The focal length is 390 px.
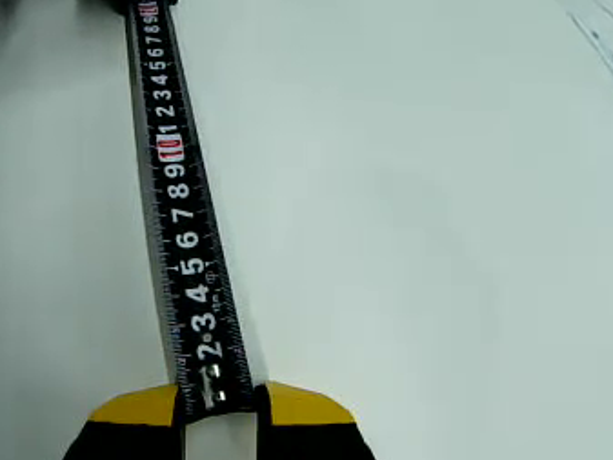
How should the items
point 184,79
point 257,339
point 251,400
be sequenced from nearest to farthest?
point 251,400
point 257,339
point 184,79

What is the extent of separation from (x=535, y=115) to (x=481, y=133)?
59 millimetres

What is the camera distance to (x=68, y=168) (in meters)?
0.14

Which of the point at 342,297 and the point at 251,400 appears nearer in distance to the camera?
the point at 251,400

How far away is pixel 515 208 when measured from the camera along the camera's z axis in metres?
0.18

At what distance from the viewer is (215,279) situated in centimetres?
12.1

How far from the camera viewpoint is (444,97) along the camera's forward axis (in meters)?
0.20

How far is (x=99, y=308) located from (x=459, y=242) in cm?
15.4

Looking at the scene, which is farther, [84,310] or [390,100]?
[390,100]

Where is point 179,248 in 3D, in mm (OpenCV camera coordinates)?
(-41, 6, 121)

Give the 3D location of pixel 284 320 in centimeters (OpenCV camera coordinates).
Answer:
(-0.7, 3.4, 14.3)

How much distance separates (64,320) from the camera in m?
0.12

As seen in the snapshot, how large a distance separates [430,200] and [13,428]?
0.665 feet

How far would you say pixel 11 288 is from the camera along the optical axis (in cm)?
12.2

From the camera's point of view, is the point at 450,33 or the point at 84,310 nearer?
the point at 84,310

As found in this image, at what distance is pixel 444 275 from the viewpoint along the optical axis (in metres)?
0.16

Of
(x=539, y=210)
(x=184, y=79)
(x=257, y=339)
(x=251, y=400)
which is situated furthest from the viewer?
(x=539, y=210)

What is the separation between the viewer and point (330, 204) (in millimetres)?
161

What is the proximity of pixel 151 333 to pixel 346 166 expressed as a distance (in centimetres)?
10.6

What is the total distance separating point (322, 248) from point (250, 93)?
8.0cm

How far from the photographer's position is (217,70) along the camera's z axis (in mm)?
174

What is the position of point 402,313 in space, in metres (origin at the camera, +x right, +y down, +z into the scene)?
(0.040, 0.034, 0.152)

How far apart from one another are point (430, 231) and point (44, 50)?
0.22 metres
